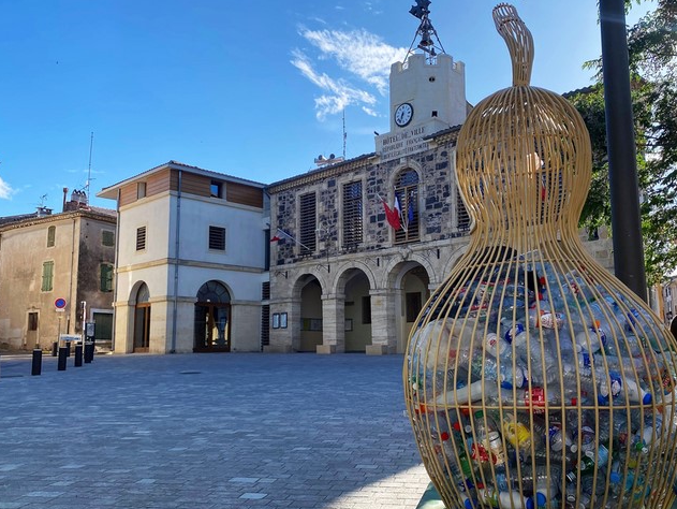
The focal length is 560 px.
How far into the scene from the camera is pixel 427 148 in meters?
21.0

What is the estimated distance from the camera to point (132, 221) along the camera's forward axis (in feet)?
86.9

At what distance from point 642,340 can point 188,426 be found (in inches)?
210

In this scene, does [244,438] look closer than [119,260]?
Yes

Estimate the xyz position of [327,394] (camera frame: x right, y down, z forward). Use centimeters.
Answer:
(-17, 224, 888)

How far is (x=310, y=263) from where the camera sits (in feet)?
80.5

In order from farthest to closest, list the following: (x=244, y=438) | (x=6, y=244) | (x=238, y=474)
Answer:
(x=6, y=244), (x=244, y=438), (x=238, y=474)

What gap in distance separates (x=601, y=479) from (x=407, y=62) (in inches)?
879

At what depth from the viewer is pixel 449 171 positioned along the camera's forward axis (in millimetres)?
20304

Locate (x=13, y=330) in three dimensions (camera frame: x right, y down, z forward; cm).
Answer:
(-1832, 428, 3195)

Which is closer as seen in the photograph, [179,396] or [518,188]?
[518,188]

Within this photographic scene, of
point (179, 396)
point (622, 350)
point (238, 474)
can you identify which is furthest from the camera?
point (179, 396)

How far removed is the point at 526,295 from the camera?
5.86 feet

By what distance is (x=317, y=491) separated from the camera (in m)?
3.64

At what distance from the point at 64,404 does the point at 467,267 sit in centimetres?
777

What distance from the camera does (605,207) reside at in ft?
22.8

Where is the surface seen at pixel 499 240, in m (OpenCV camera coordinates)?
(0.59, -0.05, 2.04)

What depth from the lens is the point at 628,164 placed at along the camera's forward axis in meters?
3.29

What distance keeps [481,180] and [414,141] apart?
65.3ft

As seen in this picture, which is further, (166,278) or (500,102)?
(166,278)

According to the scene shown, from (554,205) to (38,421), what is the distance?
6.66 m

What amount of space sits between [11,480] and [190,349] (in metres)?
20.7

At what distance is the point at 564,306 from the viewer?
1752 millimetres
